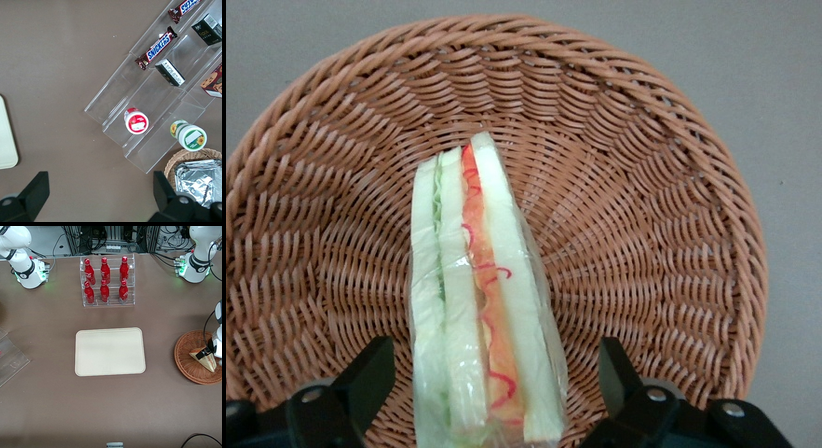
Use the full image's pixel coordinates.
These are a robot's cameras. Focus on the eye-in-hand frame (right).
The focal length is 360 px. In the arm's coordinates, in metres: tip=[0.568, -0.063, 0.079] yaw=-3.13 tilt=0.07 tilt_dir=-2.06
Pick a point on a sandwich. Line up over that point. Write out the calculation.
Sandwich: at (482, 298)
Going straight down, the gripper lands at: (499, 344)
Gap right in the image: about -0.006 m
Gap up in the image: about 0.029 m
Image right, in the arm's axes = (cos(yaw), sin(yaw)) = (cos(-3.13), sin(-3.13)) = (-1.000, -0.012)
Image up, in the arm's axes = (-sin(yaw), cos(yaw)) = (0.012, -1.000)
Move = gap right * image right + gap up * image up = -0.006 * (-1.000, -0.012) + 0.029 * (0.012, -1.000) = (0.006, -0.029) m
Target = tip + move = (0.568, -0.063) + (0.006, -0.029) = (0.574, -0.092) m
Distance to move = sqrt(0.006^2 + (-0.029)^2) = 0.030 m
Lined up already (within 0.02 m)? 0.030 >= 0.02, so no
